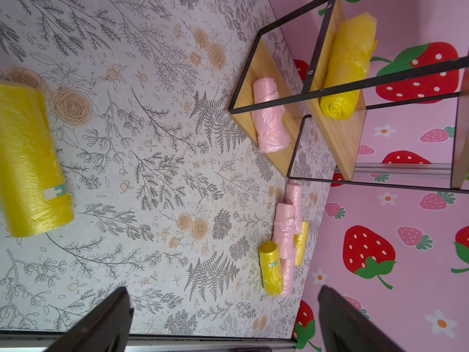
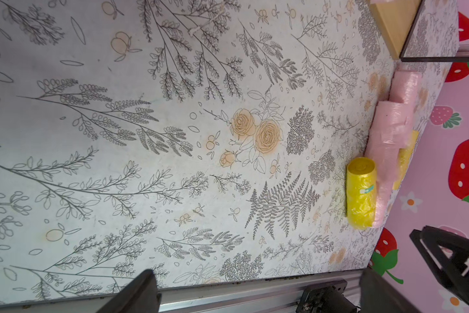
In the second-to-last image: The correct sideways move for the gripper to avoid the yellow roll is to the right.
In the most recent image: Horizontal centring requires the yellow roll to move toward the left.
